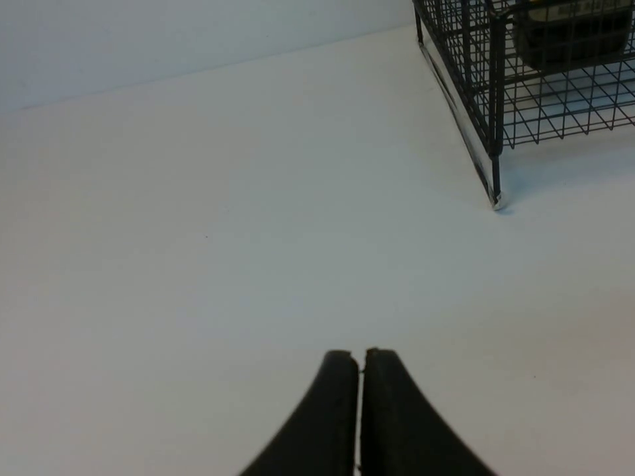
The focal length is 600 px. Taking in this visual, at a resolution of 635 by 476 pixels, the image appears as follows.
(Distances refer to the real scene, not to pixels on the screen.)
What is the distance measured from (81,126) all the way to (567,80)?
0.404 m

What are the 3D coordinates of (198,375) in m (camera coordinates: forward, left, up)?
(0.308, 0.060, -0.070)

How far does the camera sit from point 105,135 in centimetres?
52.1

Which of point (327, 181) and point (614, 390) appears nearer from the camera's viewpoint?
point (614, 390)

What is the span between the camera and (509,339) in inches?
11.21

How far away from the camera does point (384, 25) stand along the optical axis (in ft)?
1.859

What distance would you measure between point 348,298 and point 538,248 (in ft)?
0.356

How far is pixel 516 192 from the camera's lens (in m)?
0.363

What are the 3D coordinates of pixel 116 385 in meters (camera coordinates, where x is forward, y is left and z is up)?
(0.313, 0.103, -0.076)

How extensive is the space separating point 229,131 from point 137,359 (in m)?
0.224

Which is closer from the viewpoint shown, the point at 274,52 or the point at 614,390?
the point at 614,390

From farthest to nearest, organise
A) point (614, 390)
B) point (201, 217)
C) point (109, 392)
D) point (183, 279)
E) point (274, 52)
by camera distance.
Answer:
point (274, 52) > point (201, 217) > point (183, 279) > point (109, 392) > point (614, 390)

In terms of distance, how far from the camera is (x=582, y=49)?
361mm

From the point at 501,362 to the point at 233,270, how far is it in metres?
0.166

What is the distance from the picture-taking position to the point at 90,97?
0.584m

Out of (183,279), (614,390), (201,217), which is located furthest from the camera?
(201,217)

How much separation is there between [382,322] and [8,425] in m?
0.195

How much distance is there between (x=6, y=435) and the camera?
30.4cm

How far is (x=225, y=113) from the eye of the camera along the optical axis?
0.511m

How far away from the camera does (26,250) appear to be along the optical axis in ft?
1.369

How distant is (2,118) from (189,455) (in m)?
0.447

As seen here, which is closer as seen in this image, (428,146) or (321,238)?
(321,238)

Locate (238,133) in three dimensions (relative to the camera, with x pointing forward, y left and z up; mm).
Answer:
(481, 63, 83)
